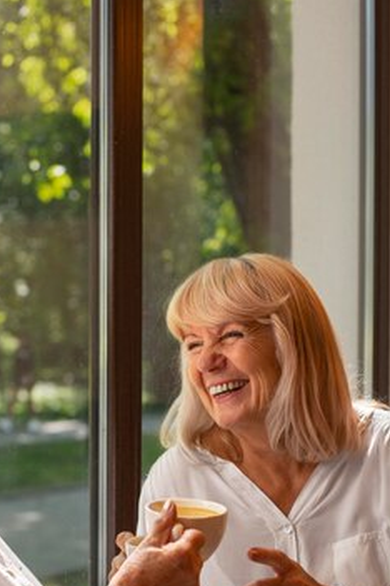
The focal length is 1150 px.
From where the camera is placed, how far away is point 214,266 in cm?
191

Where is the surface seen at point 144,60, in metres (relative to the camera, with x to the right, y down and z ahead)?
(-0.11, -0.50, 2.52)

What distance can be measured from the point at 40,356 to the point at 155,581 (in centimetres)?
120

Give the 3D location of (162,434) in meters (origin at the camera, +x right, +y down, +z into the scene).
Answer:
(-0.06, 0.25, 2.03)

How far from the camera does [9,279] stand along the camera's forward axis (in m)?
2.44

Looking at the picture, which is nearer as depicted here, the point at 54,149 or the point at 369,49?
the point at 54,149

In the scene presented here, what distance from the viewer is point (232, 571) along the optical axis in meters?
1.82

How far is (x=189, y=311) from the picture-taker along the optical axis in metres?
1.90

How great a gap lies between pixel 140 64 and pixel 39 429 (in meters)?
0.78

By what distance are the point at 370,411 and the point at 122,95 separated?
2.71ft

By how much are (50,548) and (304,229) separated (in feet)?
3.95

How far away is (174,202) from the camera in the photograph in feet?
8.64

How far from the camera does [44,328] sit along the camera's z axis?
99.9 inches

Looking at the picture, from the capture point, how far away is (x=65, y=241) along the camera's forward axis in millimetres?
2411

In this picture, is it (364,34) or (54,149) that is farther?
(364,34)

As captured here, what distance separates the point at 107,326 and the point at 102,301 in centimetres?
5

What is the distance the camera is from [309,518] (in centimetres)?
183

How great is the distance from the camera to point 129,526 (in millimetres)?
2321

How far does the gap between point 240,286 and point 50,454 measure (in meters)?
0.74

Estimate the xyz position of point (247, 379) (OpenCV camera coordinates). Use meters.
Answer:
(0.08, 0.14, 1.85)

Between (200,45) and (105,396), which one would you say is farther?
(200,45)
